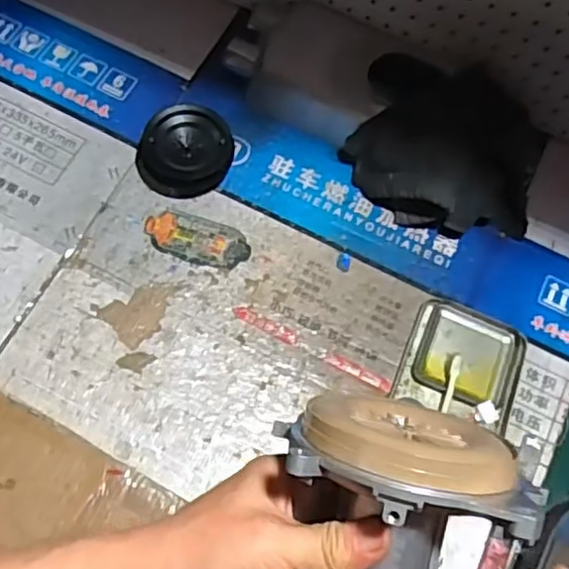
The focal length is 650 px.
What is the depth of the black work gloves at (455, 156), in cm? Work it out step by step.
Edges: (338, 151), (543, 151)
Real size ~ 23.4 cm
Size in pixels = 543 - 338 = 205 px
Distance from the camera = focal length * real size / size in pixels = 650 * 23.4 / 205 = 74.2 cm
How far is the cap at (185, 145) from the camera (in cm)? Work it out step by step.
Edges: (136, 152), (235, 152)
Real size ~ 12.0 cm
Size in pixels = 235 - 136 = 99 px
Distance from the camera = focal length * real size / size in pixels = 650 * 12.0 / 99 = 78.8 cm
